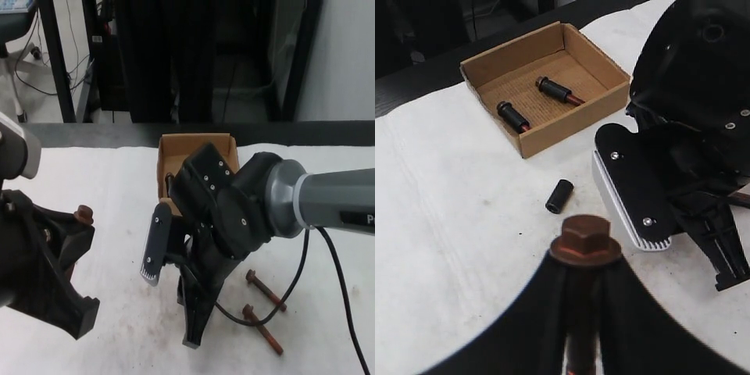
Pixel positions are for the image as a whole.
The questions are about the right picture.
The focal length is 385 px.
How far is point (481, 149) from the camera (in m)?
0.453
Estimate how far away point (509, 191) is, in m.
0.417
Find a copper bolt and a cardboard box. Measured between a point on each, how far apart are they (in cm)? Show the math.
Copper bolt: pixel (584, 243), depth ≈ 10.5 cm
Cardboard box: pixel (568, 126), depth ≈ 44.4 cm
Difference in the image plane ≈ 7.2 cm
Depth difference = 44.4 - 10.5 = 33.9 cm
Total distance = √(difference in the image plane² + depth difference²) = √(7.2² + 33.9²) = 34.7 cm
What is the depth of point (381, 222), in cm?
39.9
